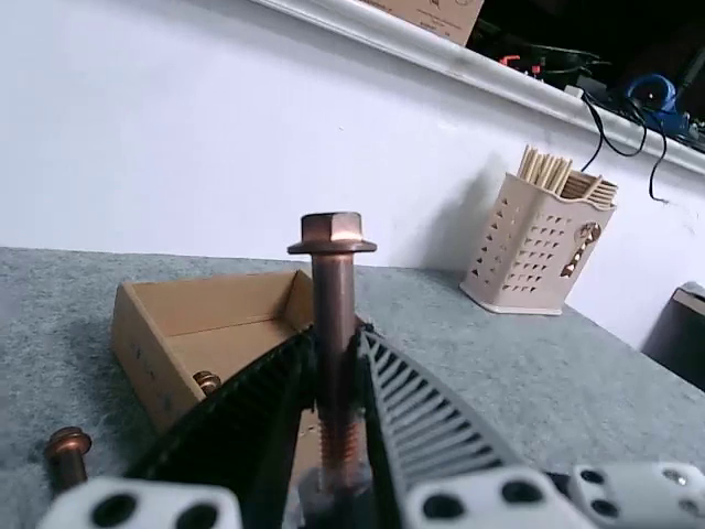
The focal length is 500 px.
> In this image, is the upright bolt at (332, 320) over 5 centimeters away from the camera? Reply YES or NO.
YES
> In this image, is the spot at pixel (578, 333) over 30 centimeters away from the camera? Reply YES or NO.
YES
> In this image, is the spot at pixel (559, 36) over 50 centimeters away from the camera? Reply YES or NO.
YES
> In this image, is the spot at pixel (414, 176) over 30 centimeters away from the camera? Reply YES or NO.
YES
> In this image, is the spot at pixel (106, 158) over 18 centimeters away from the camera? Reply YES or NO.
YES
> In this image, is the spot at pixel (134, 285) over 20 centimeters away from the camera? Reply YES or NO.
YES
